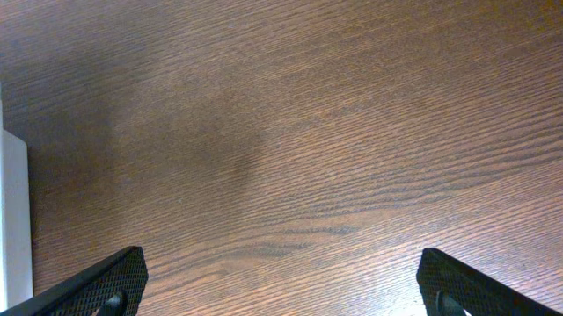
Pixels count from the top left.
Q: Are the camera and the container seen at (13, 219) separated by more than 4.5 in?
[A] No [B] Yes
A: [B] Yes
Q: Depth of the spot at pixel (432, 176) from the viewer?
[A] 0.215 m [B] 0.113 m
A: [A] 0.215 m
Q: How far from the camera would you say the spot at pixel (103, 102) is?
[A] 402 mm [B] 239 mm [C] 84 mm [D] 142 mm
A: [B] 239 mm
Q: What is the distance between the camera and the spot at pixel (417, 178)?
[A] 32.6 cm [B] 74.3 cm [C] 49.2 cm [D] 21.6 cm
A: [D] 21.6 cm
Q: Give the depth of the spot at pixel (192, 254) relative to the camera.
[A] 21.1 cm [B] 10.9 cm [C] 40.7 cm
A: [A] 21.1 cm
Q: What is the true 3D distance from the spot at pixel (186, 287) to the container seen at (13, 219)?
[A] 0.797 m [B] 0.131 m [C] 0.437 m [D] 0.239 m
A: [B] 0.131 m
